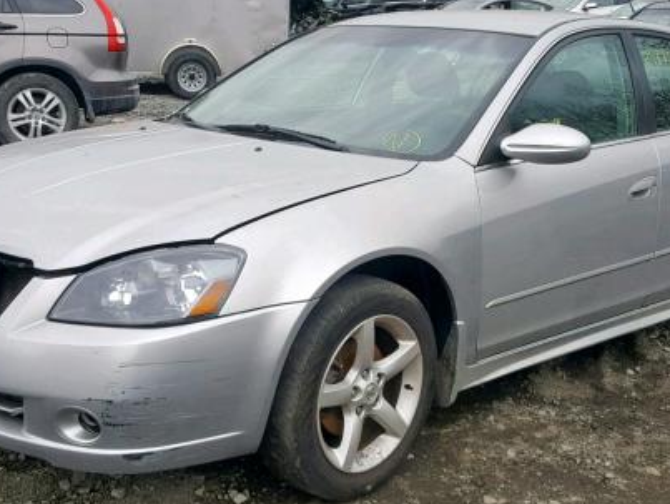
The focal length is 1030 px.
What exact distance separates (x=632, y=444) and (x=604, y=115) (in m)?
1.31

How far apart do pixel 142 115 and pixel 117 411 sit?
374 inches

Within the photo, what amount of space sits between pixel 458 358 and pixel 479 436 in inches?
15.8

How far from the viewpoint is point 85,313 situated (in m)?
2.82

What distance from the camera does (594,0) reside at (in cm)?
2307

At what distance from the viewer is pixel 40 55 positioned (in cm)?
857

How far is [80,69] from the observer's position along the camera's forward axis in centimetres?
874

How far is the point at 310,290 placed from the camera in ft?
9.77

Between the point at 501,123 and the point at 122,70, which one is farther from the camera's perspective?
the point at 122,70

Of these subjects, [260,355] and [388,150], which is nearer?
[260,355]

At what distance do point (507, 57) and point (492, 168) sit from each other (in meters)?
0.57

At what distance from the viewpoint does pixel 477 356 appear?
11.9 feet

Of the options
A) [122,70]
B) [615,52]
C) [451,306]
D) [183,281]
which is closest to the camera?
[183,281]

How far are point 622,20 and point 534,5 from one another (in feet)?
51.2

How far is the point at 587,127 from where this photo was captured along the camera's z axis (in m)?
4.05

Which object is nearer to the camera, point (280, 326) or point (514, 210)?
point (280, 326)

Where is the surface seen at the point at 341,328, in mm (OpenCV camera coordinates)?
(20, 225, 3062)

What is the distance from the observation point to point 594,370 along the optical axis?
446 centimetres

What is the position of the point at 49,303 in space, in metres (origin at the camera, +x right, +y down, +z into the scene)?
(-0.78, 0.14, 2.83)

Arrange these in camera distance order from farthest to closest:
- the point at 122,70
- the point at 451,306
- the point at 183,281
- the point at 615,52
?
the point at 122,70 > the point at 615,52 > the point at 451,306 > the point at 183,281

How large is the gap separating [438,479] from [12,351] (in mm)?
1446

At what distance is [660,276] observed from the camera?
4327mm

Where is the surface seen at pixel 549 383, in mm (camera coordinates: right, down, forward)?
(884, 541, 4273)
